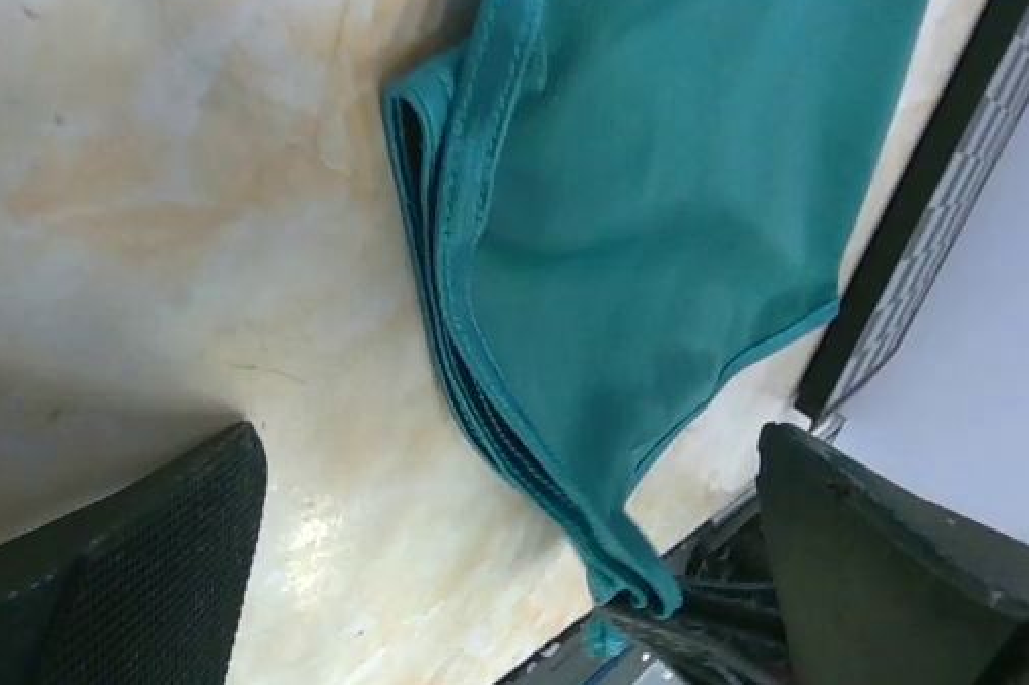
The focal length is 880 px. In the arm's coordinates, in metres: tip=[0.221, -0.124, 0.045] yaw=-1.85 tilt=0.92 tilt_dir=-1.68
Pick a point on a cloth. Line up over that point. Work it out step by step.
Cloth: pixel (637, 139)
Going straight down, the gripper lands at: (361, 355)
Offset right in the image: about 0.085 m
Offset up in the image: about 0.011 m
Image right, in the arm's axes = (cos(yaw), sin(yaw)) = (cos(-1.85), sin(-1.85)) = (-0.276, -0.961)
Image up, in the arm's axes = (-sin(yaw), cos(yaw)) = (0.961, -0.276)
Move = offset right * image right + offset up * image up = 0.085 * (-0.276, -0.961) + 0.011 * (0.961, -0.276) = (-0.013, -0.085) m
Goal = tip + move = (0.221, -0.124) + (-0.013, -0.085) = (0.208, -0.209) m
Distance to move = sqrt((-0.013)^2 + (-0.085)^2) = 0.086 m
Lined up before moving (within 0.02 m)? 0.086 >= 0.02, so no
